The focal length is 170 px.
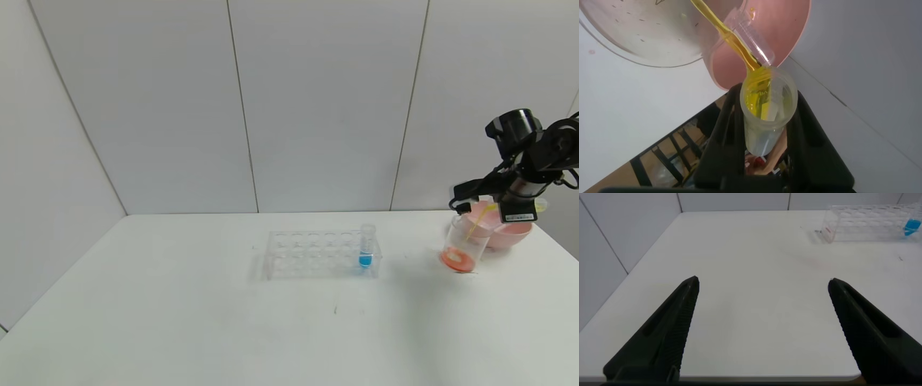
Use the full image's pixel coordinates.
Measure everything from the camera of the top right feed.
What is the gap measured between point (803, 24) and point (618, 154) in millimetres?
361

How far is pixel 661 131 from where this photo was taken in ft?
1.07

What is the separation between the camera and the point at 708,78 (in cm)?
30.6

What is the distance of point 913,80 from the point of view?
22.8cm

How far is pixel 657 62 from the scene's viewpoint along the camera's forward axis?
0.21 meters

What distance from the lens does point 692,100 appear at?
0.32 metres

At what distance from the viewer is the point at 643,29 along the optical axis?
17.7 centimetres

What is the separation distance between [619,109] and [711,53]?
164mm

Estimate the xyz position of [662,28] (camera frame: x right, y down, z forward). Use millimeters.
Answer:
(-95, -76, 189)

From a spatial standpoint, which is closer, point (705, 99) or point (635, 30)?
point (635, 30)

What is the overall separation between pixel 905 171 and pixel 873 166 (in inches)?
2.40

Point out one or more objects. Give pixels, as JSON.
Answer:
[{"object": "beaker", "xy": [642, 32]}]

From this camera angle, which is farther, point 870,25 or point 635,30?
point 870,25

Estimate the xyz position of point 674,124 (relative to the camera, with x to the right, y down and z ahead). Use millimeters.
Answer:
(-146, 51, 338)

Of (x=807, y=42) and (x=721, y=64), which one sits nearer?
(x=721, y=64)

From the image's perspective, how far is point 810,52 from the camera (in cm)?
35.8

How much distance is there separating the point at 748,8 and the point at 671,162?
896 mm

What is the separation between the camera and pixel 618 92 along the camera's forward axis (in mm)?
210
